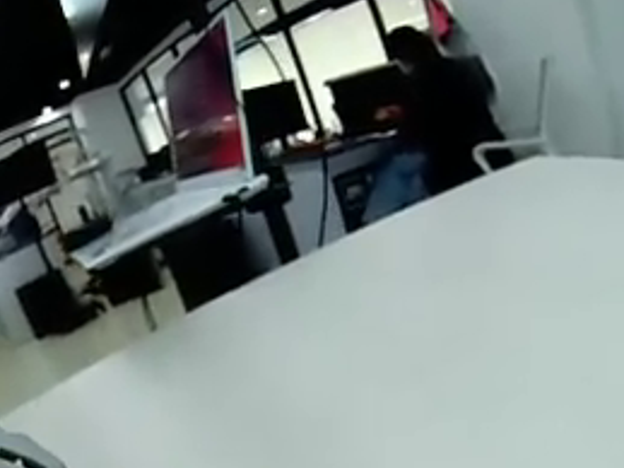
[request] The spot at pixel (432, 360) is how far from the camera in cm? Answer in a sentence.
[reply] The depth is 35.3 centimetres.
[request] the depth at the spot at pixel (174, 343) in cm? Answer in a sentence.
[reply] That's 50.7 centimetres.
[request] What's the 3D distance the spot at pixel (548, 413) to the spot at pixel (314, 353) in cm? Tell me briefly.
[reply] Just about 20.2 centimetres.
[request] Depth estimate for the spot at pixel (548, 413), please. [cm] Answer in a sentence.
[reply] The depth is 26.2 centimetres.
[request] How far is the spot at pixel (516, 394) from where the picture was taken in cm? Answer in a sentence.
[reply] It's roughly 28.9 centimetres from the lens.
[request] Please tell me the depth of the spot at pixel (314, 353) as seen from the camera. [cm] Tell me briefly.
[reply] Approximately 40.9 centimetres.
